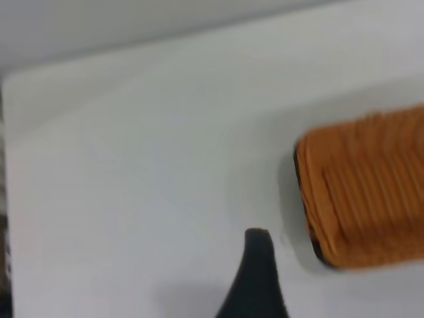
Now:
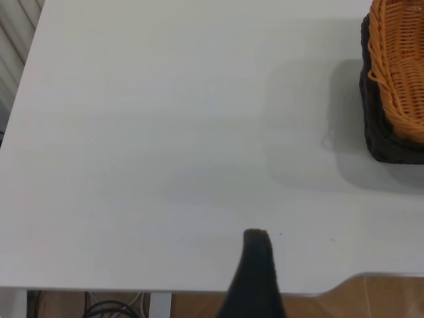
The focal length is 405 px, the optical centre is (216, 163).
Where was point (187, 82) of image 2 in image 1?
[154, 215]
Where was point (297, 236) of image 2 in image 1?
out of view
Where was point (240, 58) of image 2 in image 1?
[194, 178]
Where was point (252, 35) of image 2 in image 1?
[199, 151]
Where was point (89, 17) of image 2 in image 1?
[50, 167]
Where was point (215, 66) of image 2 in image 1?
[175, 192]
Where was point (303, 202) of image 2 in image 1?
hidden
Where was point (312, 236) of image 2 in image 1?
out of view
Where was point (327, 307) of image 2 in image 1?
hidden
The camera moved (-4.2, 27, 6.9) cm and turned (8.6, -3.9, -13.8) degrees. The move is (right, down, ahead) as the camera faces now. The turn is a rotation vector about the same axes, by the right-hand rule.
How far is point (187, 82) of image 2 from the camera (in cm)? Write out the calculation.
Match in image 1: (154, 215)
Lens distortion: small
With the camera's turn undone = (154, 215) rotated by (-8.6, 3.9, 13.8) degrees = (162, 264)
Disparity in y = 264 - 82 = 182 px
Pixels from centre = 264 - 163 = 101 px
Depth = (focal length × move down - pixels from centre × move ahead) / disparity = (405 × 27 - 101 × 6.9) / 182 = (10935 - 696.9) / 182 = 10238.1 / 182 = 56.3 cm
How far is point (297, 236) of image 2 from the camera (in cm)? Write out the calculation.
Match in image 1: out of view, so can't triangulate
Estimated depth ≈ 46.0 cm
